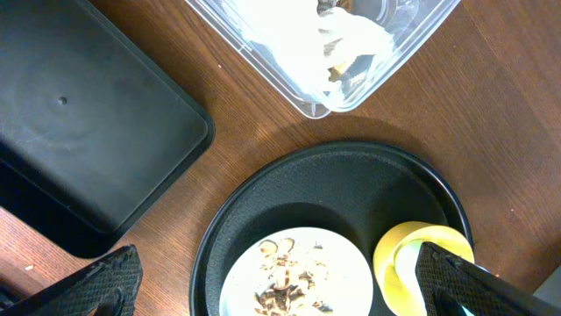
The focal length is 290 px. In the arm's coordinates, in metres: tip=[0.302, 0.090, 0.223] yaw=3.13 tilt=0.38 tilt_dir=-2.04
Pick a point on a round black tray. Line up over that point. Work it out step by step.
Round black tray: pixel (351, 188)
Where the gripper would land: (244, 164)
Gap right in the image ~ 0.130 m
Gap up in the image ~ -0.030 m
Image right, in the arm's axes = (cos(yaw), sin(yaw)) = (cos(3.13), sin(3.13)) = (-1.000, 0.012)
Image up, in the arm's axes = (-sin(yaw), cos(yaw)) = (-0.012, -1.000)
Move = gap right * image right + gap up * image up = 0.130 * (-1.000, 0.012) + (-0.030) * (-0.012, -1.000) = (-0.130, 0.032) m
Target = tip + move = (0.302, 0.090) + (-0.130, 0.032) = (0.172, 0.122) m
Distance to move = sqrt((-0.130)**2 + 0.032**2) = 0.134 m
Lined up already (within 0.02 m)? 0.134 >= 0.02, so no
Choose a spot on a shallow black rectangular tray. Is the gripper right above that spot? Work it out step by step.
Shallow black rectangular tray: pixel (106, 130)
Where the gripper would land: (244, 164)
Gap right in the image ~ -0.141 m
Gap up in the image ~ 0.036 m
Image right, in the arm's axes = (cos(yaw), sin(yaw)) = (cos(3.13), sin(3.13)) = (-1.000, 0.012)
Image up, in the arm's axes = (-sin(yaw), cos(yaw)) = (-0.012, -1.000)
Move = gap right * image right + gap up * image up = -0.141 * (-1.000, 0.012) + 0.036 * (-0.012, -1.000) = (0.141, -0.038) m
Target = tip + move = (0.302, 0.090) + (0.141, -0.038) = (0.443, 0.052) m
Distance to move = sqrt(0.141**2 + (-0.038)**2) = 0.146 m
Lined up (within 0.02 m)? 0.146 >= 0.02, so no
